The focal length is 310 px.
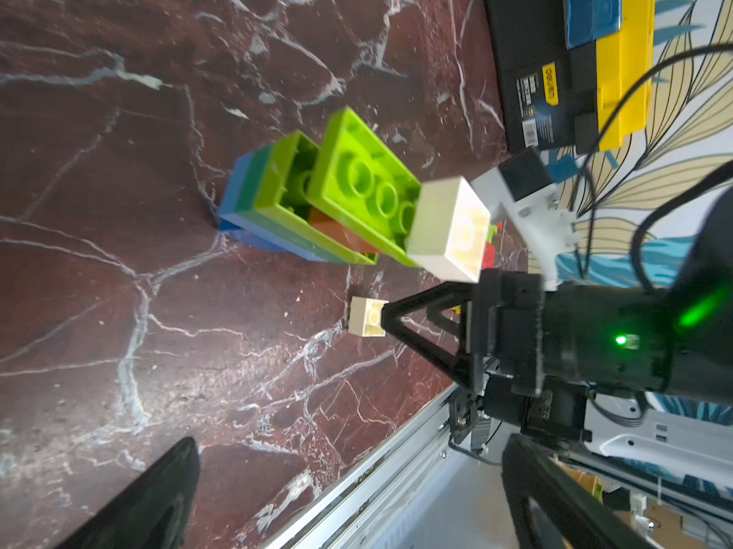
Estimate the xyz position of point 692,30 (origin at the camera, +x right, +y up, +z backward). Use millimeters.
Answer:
(522, 368, -522)

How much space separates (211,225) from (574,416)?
1.491 feet

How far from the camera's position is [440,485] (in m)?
0.423

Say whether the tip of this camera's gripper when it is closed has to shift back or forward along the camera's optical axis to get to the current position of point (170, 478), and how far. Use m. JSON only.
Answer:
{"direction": "back", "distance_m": 0.019}

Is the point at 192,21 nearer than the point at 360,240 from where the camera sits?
No

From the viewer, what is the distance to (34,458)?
13.8cm

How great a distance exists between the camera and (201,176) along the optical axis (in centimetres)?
18.7

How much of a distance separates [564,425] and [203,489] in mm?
408

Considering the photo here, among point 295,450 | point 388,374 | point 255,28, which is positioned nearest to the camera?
point 255,28

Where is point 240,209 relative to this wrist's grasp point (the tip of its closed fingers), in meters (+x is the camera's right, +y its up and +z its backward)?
(-0.053, 0.078, -0.044)

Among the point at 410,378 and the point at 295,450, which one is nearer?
the point at 295,450

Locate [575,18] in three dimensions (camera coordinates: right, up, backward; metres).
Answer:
(0.269, 0.311, -0.413)

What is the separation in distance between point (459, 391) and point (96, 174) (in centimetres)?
45.4

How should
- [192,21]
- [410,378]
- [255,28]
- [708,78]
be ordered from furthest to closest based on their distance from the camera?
1. [708,78]
2. [410,378]
3. [255,28]
4. [192,21]

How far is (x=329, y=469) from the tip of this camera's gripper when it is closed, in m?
0.220

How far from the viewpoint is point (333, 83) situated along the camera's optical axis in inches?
10.31

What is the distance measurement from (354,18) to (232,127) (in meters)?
0.166

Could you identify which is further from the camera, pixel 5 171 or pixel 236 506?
pixel 236 506

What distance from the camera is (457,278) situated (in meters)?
0.140

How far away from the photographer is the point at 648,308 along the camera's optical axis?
0.176 meters

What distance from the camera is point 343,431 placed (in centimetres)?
29.1

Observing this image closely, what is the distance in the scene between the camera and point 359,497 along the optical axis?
310 millimetres

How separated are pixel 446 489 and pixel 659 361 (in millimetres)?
364

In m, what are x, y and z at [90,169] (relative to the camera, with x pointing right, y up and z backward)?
(-0.139, 0.049, -0.148)

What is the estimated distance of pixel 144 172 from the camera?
0.165 m

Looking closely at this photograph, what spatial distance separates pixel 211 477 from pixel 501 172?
27.8cm

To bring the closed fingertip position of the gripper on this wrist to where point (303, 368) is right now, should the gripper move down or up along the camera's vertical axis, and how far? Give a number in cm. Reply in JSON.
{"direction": "down", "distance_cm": 2.3}
